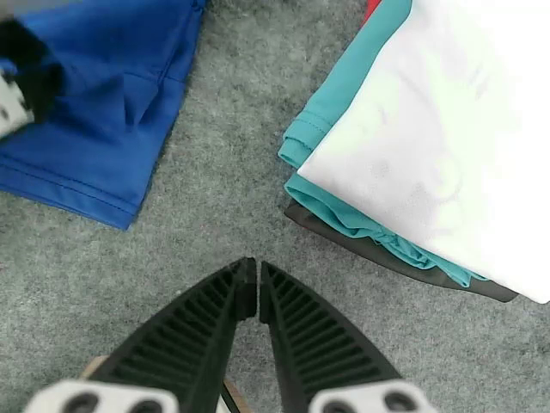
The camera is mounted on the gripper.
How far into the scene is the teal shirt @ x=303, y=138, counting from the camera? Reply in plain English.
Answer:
Roughly 0.212m from the viewpoint.
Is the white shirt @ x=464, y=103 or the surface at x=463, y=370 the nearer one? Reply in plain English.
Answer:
The white shirt @ x=464, y=103, by the look of it.
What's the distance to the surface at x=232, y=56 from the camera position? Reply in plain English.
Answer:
It's roughly 0.251m from the lens.
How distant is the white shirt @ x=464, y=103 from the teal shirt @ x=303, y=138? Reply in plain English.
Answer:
It's about 0.084m.
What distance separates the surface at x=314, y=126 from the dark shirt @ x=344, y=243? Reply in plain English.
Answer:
Looks like 0.075m.
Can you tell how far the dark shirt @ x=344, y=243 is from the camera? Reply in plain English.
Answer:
Approximately 0.241m.
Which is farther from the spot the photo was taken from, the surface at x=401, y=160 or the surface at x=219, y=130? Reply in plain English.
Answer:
My answer is the surface at x=219, y=130.
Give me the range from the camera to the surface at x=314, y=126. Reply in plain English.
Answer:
I'd estimate 0.213m.
